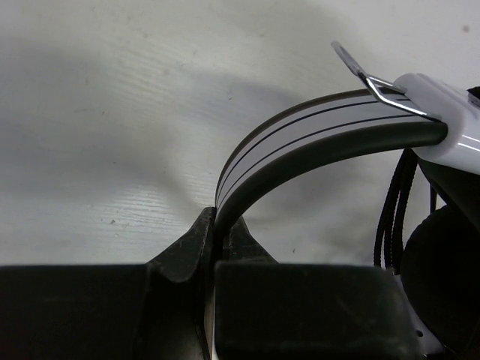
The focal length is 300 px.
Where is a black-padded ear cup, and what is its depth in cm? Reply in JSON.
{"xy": [440, 264], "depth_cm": 16.6}
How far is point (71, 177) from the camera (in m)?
0.170
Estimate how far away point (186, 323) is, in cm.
5.8
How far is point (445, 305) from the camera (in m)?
0.160
